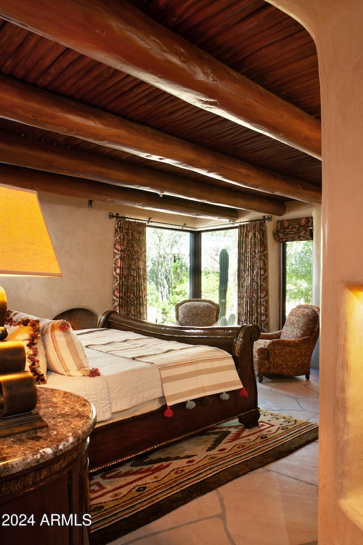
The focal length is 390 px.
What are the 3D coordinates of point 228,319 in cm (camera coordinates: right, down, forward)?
(90, 89, 734)

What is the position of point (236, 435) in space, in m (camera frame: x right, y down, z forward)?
(0.47, 1.39, 3.28)

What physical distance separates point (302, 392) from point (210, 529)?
2.89 m

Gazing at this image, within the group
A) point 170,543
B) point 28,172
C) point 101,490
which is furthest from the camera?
point 28,172

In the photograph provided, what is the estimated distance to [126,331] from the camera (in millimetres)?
4328

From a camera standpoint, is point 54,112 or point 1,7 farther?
point 54,112

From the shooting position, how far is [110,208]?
20.6ft

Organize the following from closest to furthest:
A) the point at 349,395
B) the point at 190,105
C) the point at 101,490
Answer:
the point at 349,395 < the point at 101,490 < the point at 190,105

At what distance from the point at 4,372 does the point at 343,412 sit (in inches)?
41.7

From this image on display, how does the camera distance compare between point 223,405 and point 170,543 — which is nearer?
point 170,543

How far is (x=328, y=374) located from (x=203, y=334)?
2.38 meters

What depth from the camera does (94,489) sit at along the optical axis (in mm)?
2434

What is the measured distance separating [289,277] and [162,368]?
4.35m

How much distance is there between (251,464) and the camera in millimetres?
2773

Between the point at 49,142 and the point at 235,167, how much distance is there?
2.00 metres

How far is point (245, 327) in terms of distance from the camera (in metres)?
3.46

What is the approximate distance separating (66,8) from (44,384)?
6.54ft

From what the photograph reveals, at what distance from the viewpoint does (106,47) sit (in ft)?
6.27

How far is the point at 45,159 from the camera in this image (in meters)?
3.86

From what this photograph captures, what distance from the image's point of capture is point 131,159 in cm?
444

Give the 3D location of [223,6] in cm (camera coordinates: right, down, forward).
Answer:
(21, -135, 195)

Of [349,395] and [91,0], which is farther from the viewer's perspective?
[91,0]

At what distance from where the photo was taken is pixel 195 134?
12.2ft
